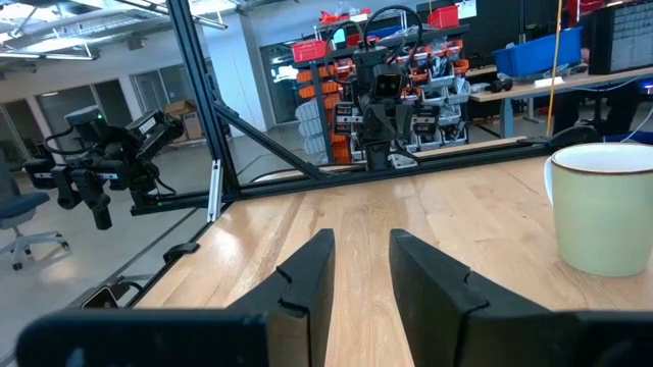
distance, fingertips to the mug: 31.8 centimeters
